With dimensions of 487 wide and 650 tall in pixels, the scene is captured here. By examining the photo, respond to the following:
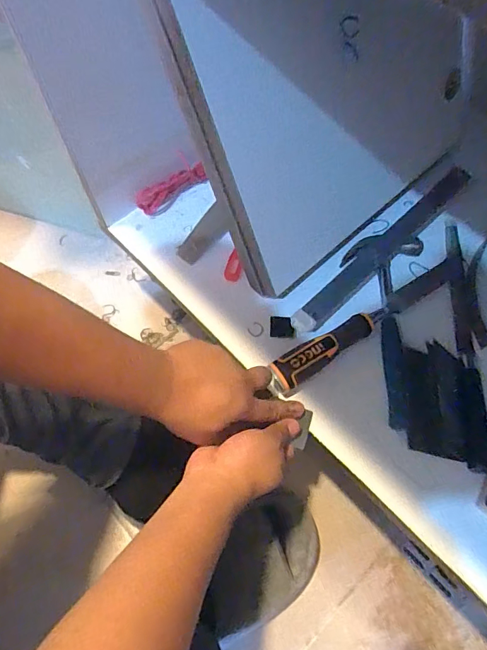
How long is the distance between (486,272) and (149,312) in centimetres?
49.9

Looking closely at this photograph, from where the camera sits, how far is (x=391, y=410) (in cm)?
48.1

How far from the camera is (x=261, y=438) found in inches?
16.19

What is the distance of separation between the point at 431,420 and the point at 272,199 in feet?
0.997

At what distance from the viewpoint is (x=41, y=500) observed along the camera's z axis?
592mm

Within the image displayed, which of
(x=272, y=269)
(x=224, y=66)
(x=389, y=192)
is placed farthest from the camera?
(x=389, y=192)

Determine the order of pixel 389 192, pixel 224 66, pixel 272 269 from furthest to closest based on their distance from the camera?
pixel 389 192 > pixel 272 269 > pixel 224 66

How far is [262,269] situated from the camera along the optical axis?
1.788ft

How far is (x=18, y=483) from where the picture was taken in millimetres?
597

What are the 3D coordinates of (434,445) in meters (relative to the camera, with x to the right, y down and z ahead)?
(0.202, 0.127, 0.463)

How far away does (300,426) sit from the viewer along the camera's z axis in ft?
1.525

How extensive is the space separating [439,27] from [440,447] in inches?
18.03

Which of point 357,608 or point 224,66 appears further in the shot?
point 357,608

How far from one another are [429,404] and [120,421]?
0.353 metres

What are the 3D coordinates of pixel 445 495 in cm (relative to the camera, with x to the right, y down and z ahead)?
(20.4, 17.3, 44.2)

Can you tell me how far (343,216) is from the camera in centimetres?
54.5

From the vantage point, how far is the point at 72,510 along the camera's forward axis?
1.932 ft

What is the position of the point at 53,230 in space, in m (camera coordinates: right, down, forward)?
(-0.342, -0.170, 0.788)

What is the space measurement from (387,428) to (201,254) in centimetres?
30.9

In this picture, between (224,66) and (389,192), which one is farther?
(389,192)

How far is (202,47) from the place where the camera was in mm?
372

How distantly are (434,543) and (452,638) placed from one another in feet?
0.668

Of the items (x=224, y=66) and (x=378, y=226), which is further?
(x=378, y=226)
